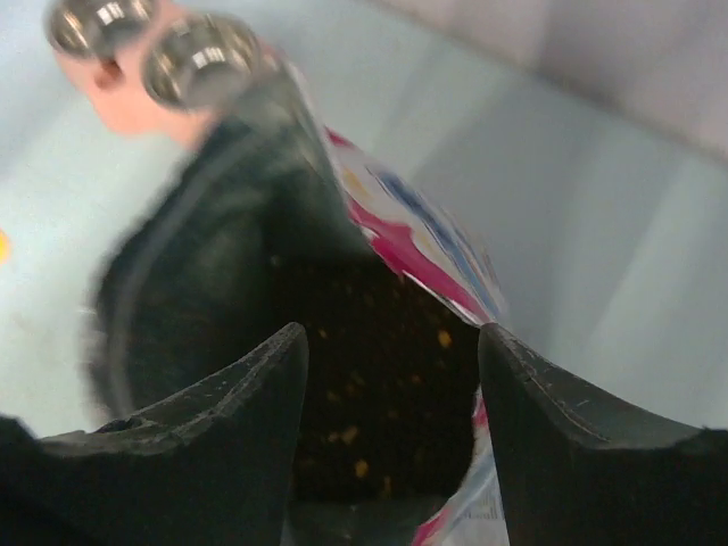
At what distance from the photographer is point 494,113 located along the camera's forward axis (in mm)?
547

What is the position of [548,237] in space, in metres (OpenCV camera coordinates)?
(0.191, -0.037, 0.494)

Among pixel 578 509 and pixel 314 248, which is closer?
pixel 578 509

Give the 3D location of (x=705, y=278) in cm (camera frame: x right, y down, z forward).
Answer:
(33.9, 0.5, 46.2)

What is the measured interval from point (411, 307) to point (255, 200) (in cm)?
15.6

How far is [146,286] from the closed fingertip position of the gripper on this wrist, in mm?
120

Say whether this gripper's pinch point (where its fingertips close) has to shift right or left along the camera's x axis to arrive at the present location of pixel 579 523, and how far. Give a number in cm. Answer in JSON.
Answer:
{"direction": "right", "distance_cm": 2.1}

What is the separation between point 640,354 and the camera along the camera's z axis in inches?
17.61

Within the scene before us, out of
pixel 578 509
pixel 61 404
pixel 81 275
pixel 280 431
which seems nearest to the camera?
pixel 578 509

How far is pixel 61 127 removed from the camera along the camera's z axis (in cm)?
61.2

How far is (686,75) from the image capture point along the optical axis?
1.515ft

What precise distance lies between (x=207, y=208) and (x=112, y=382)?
0.285 ft

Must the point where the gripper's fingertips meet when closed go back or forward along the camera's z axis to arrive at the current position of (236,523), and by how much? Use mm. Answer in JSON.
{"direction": "back", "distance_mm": 65}

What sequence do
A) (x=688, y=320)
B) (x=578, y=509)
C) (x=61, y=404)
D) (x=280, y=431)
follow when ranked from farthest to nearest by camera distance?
(x=61, y=404) > (x=688, y=320) > (x=280, y=431) > (x=578, y=509)

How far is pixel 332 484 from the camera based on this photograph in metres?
0.34

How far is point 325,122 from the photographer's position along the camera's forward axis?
56.9 cm

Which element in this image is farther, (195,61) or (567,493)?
(195,61)

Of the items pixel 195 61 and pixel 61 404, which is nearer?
pixel 61 404

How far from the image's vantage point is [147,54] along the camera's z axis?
561 millimetres

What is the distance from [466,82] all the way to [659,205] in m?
0.25

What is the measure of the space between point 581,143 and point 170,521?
558 millimetres

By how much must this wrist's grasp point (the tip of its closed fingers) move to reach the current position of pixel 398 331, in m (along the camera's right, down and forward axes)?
(0.019, 0.027, 0.225)

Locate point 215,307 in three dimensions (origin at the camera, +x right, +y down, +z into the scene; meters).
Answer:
(-0.083, 0.020, 0.282)

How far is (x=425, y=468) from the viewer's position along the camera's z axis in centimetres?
33.8

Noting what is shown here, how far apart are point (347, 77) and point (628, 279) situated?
387 mm

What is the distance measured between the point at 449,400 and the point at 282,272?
0.519 ft

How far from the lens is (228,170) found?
231 mm
